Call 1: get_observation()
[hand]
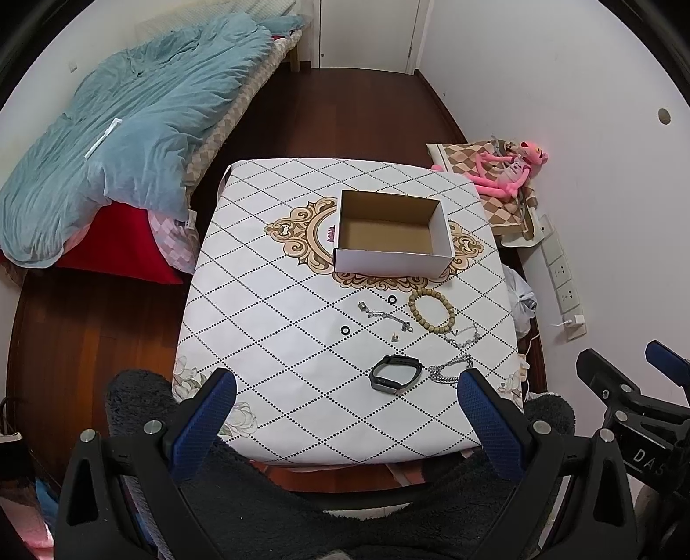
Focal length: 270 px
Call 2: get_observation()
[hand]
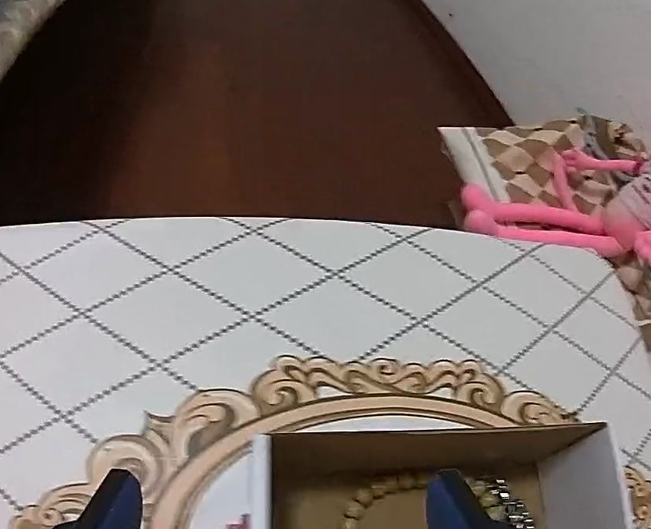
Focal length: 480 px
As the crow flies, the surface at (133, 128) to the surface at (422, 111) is 774 millimetres.
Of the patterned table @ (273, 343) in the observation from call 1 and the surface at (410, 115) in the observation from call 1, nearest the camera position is the patterned table @ (273, 343) in the observation from call 1.
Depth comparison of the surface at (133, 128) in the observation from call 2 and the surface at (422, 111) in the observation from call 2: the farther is the surface at (422, 111) in the observation from call 2.
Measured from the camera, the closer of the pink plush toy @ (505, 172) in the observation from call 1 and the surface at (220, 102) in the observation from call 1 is the surface at (220, 102) in the observation from call 1.
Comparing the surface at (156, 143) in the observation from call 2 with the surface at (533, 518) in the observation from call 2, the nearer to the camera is the surface at (533, 518) in the observation from call 2.
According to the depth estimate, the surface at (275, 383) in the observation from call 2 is 264 millimetres from the camera.
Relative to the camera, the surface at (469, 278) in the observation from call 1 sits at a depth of 451 millimetres.
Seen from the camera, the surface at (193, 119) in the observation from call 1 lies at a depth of 508 millimetres.
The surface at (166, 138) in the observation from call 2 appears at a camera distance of 1054 millimetres.
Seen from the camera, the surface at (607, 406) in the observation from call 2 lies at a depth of 294 millimetres.
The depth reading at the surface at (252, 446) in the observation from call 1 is 307 millimetres.
